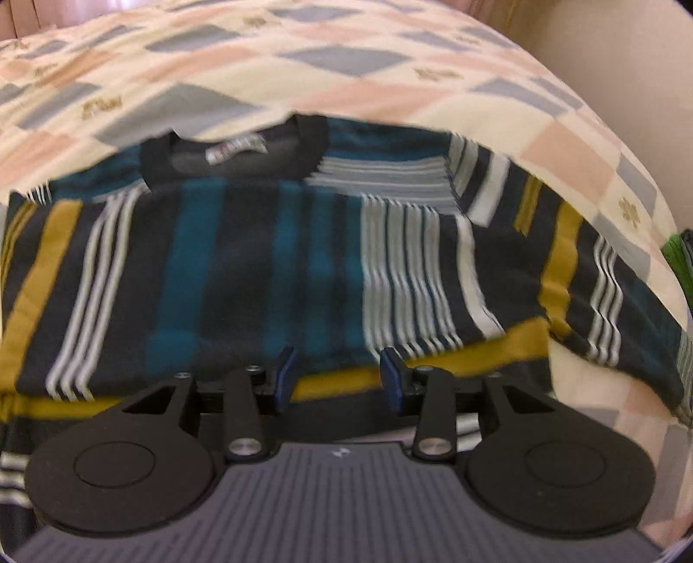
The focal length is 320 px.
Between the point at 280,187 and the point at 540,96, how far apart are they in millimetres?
482

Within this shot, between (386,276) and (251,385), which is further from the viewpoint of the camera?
(386,276)

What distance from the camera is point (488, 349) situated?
20.5 cm

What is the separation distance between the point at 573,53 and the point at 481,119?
164.8cm

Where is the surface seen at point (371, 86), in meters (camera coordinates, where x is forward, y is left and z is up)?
(0.369, -0.037, 0.251)

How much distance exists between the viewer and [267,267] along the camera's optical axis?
194 millimetres

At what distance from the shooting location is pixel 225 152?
26.1 cm

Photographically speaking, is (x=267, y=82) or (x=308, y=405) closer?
(x=308, y=405)

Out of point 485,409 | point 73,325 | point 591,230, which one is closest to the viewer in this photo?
point 485,409

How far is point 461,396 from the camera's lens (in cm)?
9.0

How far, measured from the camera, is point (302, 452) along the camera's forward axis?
0.060 meters

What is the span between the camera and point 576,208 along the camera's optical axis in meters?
0.289

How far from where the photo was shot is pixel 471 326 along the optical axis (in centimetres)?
21.0

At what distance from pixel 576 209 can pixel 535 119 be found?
0.142m

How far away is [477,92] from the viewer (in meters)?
0.365

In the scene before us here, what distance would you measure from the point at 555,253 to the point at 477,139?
0.476 ft

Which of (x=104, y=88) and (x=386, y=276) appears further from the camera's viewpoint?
(x=104, y=88)

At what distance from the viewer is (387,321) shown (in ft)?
0.656

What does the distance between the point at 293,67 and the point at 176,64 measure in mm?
178

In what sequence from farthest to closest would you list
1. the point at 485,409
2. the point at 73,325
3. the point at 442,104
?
the point at 442,104
the point at 73,325
the point at 485,409

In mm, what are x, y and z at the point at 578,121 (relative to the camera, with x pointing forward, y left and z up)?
(385, -388, 261)

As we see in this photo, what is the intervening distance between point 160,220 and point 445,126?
290 mm

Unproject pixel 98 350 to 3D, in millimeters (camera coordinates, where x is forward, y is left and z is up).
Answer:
(159, 153, -44)
